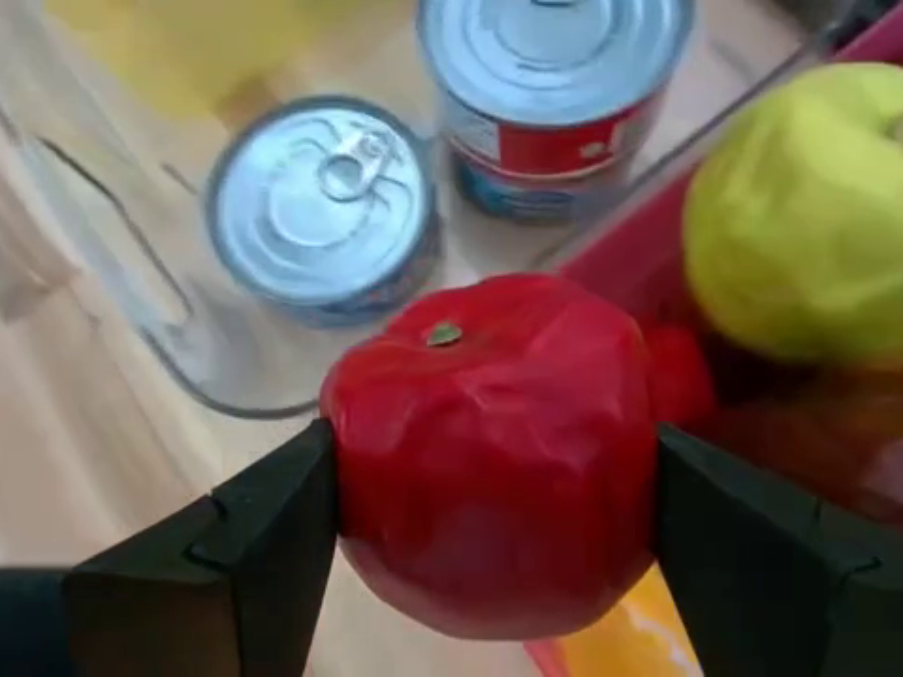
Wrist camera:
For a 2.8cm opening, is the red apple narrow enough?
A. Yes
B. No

B

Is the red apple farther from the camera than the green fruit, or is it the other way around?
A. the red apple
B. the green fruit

B

